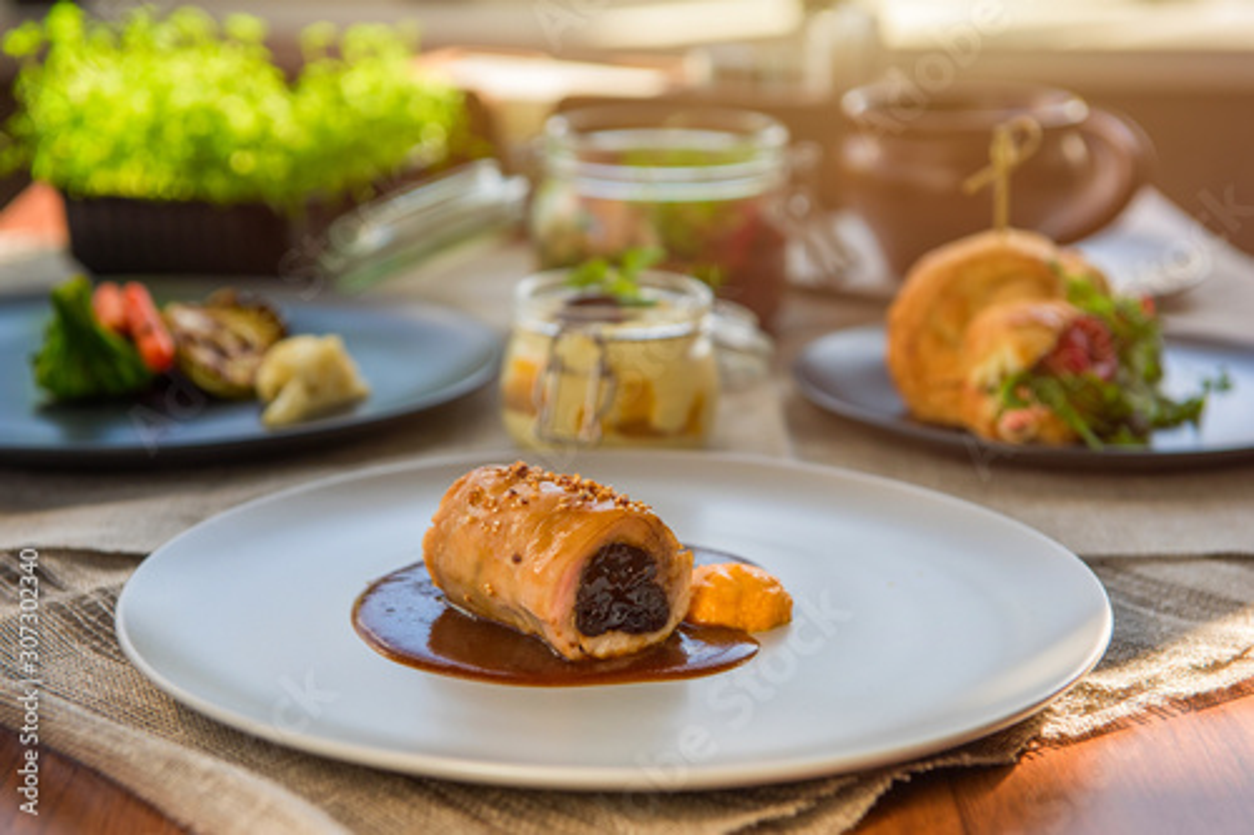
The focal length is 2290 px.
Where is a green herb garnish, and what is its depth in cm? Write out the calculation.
Position in the image: (1114, 394)
Edge pixels: (1009, 377), (1230, 384)
Size in the image = sqrt((1230 - 1009)^2 + (384 - 377)^2) = 221 px
Actual size ≈ 8.1 cm
Depth = focal length * actual size / size in the image = 2290 * 8.1 / 221 = 83.9 cm
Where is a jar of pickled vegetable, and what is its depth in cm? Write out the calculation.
Position in the image: (668, 194)
Edge pixels: (542, 166), (778, 221)
Size in the image = sqrt((778 - 542)^2 + (221 - 166)^2) = 242 px
Actual size ≈ 10.4 cm
Depth = focal length * actual size / size in the image = 2290 * 10.4 / 242 = 98.4 cm
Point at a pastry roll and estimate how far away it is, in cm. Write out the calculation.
Position in the image: (558, 560)
Edge pixels: (432, 520), (685, 605)
Size in the image = sqrt((685 - 432)^2 + (605 - 520)^2) = 267 px
Actual size ≈ 7.9 cm
Depth = focal length * actual size / size in the image = 2290 * 7.9 / 267 = 67.8 cm
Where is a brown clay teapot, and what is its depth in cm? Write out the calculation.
Position in the image: (954, 146)
Edge pixels: (841, 164), (1147, 164)
Size in the image = 1147 - 841 = 306 px
Actual size ≈ 13.9 cm
Depth = focal length * actual size / size in the image = 2290 * 13.9 / 306 = 104.0 cm
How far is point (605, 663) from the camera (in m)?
0.67
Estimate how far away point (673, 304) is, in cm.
84.4
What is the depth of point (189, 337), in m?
0.91
